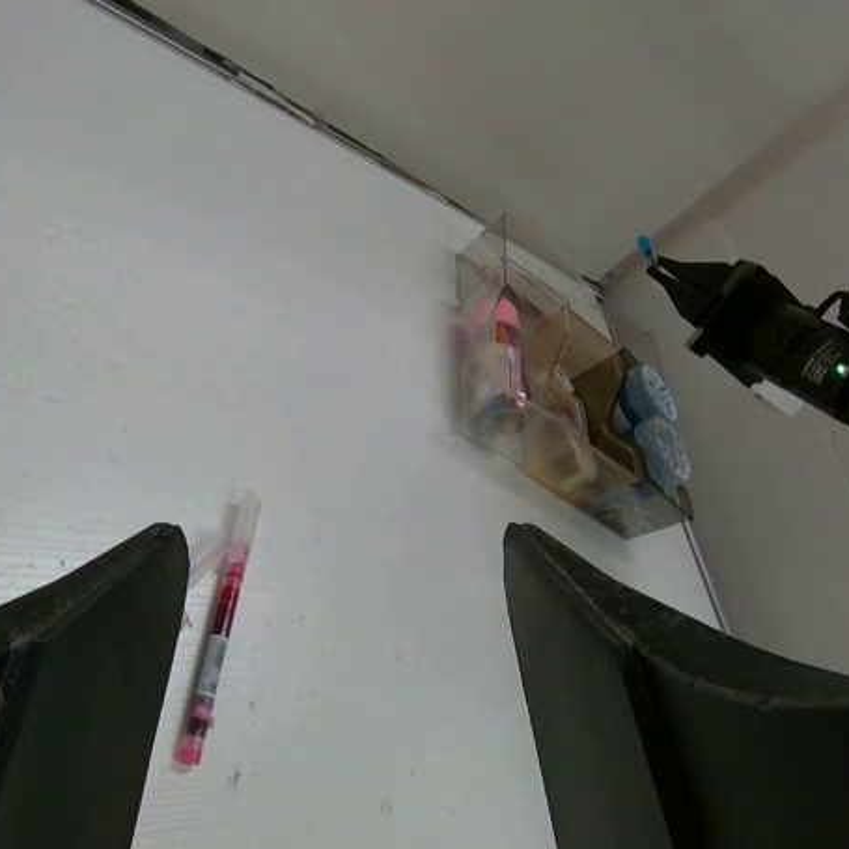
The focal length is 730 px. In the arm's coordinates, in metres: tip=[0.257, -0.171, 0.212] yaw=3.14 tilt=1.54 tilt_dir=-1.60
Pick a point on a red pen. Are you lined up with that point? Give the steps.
Red pen: pixel (189, 754)
Spot straight below the gripper: (27, 747)
Error right in the image: about 0.065 m
Error up in the image: about 0.008 m
Image right, in the arm's axes = (cos(yaw), sin(yaw)) = (cos(3.14), sin(3.14)) = (-1.000, 0.002)
Image up, in the arm's axes = (-sin(yaw), cos(yaw)) = (-0.002, -1.000)
Move = error right * image right + error up * image up = 0.065 * (-1.000, 0.002) + 0.008 * (-0.002, -1.000) = (-0.065, -0.008) m
Target = tip + move = (0.257, -0.171) + (-0.065, -0.008) = (0.192, -0.179) m
Length of the move = sqrt((-0.065)^2 + (-0.008)^2) = 0.065 m
Lined up (within 0.02 m)? 0.065 >= 0.02, so no
